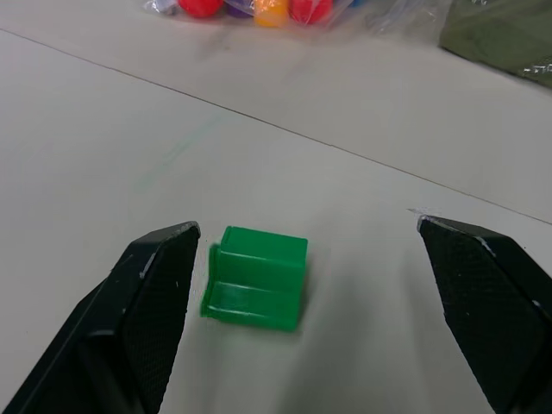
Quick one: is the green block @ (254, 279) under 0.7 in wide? No.
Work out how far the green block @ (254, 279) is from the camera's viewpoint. Around 11.2 cm.
